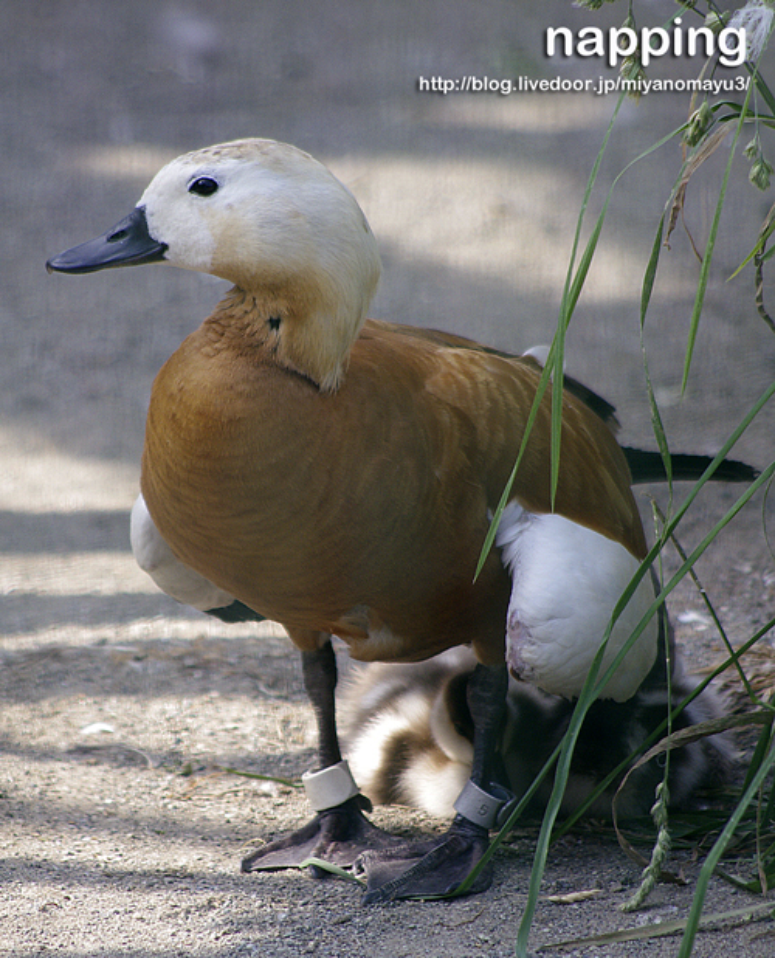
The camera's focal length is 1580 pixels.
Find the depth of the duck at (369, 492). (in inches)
Around 24.1 in.
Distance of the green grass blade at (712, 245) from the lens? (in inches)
Around 20.0 in.
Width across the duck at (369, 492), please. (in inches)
Looks like 6.8 in.
